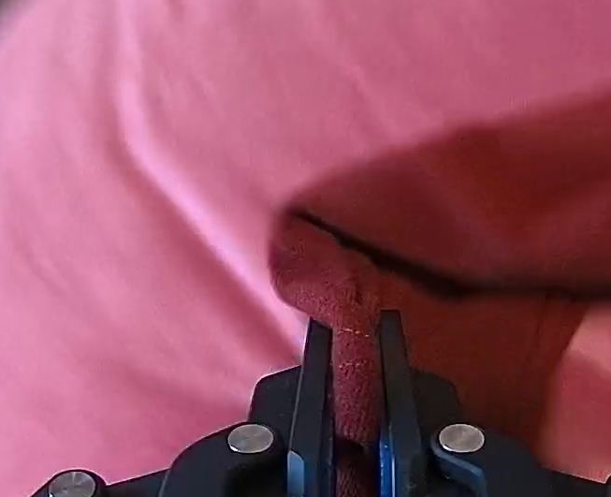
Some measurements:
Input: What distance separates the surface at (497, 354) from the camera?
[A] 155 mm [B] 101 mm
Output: A
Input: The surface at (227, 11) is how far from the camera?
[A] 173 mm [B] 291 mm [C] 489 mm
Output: B
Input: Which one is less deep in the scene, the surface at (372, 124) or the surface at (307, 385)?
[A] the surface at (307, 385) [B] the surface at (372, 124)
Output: A
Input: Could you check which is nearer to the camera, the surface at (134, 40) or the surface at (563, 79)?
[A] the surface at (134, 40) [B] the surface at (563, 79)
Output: B
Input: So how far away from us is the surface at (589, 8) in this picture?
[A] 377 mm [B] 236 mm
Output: B
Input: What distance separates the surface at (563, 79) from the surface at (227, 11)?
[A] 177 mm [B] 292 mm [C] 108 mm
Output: A
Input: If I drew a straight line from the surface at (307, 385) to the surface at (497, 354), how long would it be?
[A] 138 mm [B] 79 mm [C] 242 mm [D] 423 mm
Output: B
